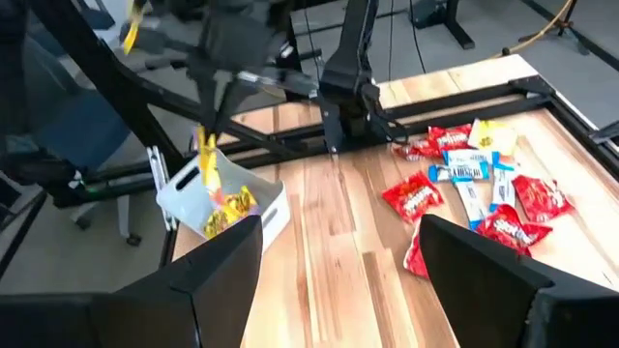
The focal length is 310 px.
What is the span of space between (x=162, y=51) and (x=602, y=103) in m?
2.181

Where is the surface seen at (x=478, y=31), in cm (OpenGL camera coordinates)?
(119.7, 104.8, -229.3)

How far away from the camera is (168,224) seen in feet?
1.889

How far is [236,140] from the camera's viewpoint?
2.209 ft

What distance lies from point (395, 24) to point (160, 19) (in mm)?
2639

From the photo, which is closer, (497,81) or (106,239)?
(497,81)

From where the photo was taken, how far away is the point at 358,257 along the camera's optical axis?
0.475 metres

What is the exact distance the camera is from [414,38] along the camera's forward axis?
7.756ft

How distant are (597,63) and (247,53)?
7.901ft

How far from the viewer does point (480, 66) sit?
708 millimetres

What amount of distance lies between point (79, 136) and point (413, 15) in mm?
2395

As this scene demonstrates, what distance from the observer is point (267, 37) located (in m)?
0.277

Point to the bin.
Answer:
(224, 207)

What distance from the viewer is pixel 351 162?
0.597 meters

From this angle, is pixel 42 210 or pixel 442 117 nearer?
pixel 442 117

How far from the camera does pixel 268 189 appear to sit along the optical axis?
531 mm

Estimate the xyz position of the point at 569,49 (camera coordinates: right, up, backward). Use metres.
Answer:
(1.617, 0.791, -1.985)

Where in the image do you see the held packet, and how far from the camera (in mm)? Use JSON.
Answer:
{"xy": [206, 160], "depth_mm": 356}

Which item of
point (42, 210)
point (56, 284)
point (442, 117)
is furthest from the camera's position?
point (42, 210)
